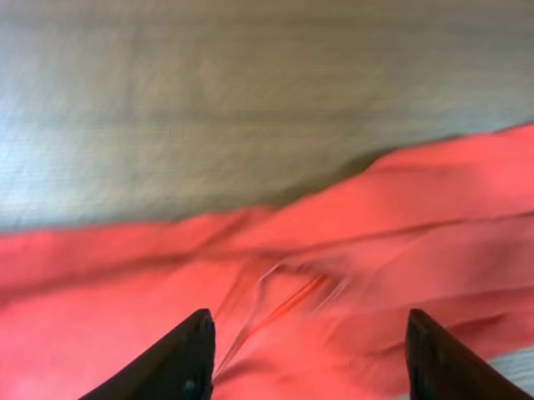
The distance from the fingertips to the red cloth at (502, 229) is twenty-one centimetres.
